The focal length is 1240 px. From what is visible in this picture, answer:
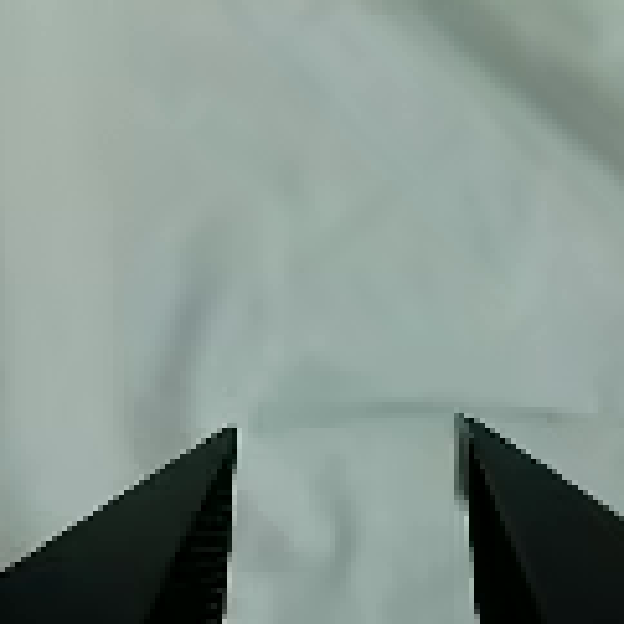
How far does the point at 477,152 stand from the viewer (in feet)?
1.420

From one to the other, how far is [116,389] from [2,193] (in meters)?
0.075

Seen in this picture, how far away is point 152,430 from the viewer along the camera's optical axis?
39.8 cm

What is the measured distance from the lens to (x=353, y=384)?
0.437m

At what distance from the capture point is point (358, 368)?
43.6 centimetres

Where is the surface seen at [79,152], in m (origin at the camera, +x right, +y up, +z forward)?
(-0.065, 0.045, 0.348)

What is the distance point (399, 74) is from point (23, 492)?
17.7 centimetres

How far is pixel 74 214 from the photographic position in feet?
1.159

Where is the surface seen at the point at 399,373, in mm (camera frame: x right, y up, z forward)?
(32, -22, 447)

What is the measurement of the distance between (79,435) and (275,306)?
0.075 m

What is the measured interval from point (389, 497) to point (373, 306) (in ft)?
0.266

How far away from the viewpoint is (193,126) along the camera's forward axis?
1.196ft

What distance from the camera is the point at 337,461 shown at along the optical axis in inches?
17.54

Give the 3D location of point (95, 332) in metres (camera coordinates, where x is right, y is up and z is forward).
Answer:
(-0.065, -0.006, 0.373)

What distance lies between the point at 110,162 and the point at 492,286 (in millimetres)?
167

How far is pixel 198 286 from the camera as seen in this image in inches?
15.27

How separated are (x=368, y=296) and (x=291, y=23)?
0.335ft

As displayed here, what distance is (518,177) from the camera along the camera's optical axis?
0.448m
